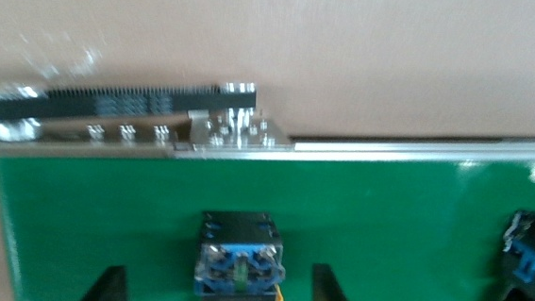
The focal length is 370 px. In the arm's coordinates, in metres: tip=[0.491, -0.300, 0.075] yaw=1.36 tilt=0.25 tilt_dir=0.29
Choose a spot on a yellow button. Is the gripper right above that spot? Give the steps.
Yellow button: at (238, 271)
Going straight down, the gripper lands at: (220, 277)
Error right in the picture ~ 0.008 m
Error up in the picture ~ 0.007 m
Picture right, in the arm's axes = (cos(yaw), sin(yaw)) = (cos(1.36), sin(1.36)) = (0.209, 0.978)
Picture up, in the arm's axes = (-sin(yaw), cos(yaw)) = (-0.978, 0.209)
Move = error right * picture right + error up * picture up = 0.008 * (0.209, 0.978) + 0.007 * (-0.978, 0.209) = (-0.005, 0.009) m
Target = tip + move = (0.491, -0.300) + (-0.005, 0.009) = (0.486, -0.291) m
Length of the move = sqrt((-0.005)**2 + 0.009**2) = 0.010 m
Lined up (within 0.02 m)? 0.010 < 0.02, so yes
